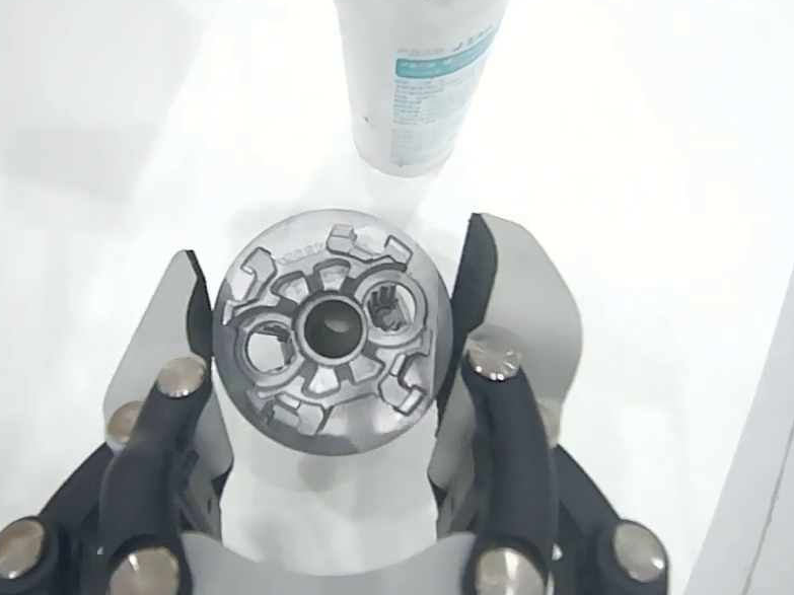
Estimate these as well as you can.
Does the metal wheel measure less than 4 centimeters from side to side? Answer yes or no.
no
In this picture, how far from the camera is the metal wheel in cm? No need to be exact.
approx. 11 centimeters
